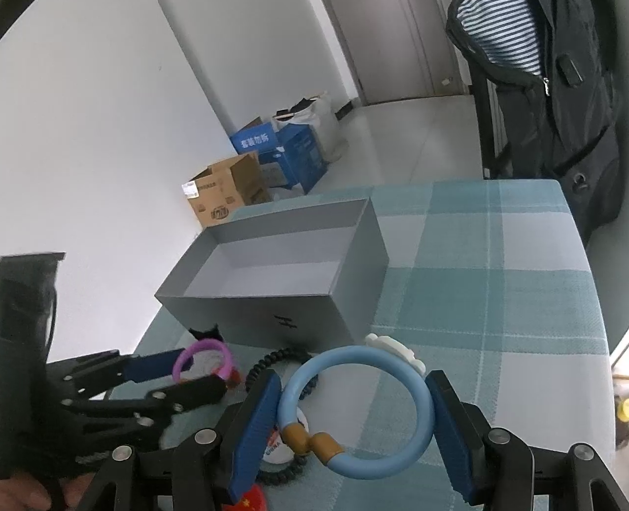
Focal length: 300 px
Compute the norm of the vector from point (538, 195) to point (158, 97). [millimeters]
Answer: 1259 millimeters
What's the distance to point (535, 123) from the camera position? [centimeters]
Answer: Somewhere near 28.2 centimeters.
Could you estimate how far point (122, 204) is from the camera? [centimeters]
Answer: Maybe 92.2 centimeters.
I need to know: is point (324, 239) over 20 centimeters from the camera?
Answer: yep
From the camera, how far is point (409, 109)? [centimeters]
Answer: 189.7 centimeters from the camera.
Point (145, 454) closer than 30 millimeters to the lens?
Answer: nope
